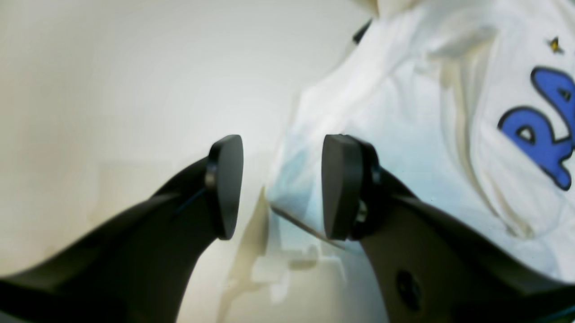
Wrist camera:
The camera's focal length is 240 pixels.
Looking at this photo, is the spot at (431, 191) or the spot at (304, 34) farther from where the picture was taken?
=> Probably the spot at (304, 34).
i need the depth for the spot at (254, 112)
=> Somewhere near 7.9 inches.
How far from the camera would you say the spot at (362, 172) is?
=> About 3.2 inches from the camera.
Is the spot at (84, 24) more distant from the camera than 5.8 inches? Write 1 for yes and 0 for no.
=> 1
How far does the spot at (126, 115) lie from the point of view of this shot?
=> About 7.5 inches from the camera.
